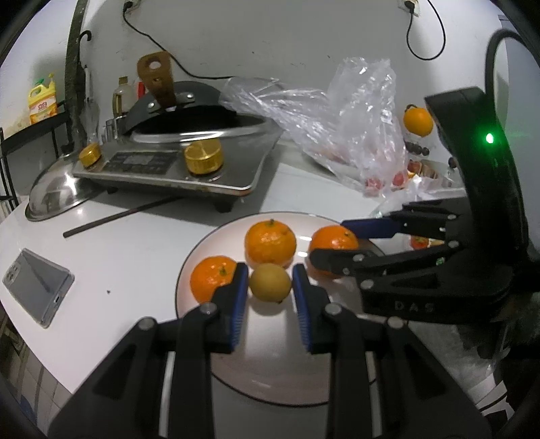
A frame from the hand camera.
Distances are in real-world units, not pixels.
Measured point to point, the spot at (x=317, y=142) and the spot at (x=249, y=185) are 0.233 metres apart.
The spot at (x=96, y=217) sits 0.231 metres from the camera.
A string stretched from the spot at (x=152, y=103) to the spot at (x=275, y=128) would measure 0.250 metres.
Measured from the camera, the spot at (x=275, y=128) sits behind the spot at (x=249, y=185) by 0.158 metres.
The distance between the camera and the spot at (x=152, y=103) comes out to 0.310 metres.
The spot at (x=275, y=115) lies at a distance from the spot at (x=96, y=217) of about 0.356 metres.
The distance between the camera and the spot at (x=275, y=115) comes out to 0.356 metres.
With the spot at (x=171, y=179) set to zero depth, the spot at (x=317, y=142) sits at 0.166 metres.
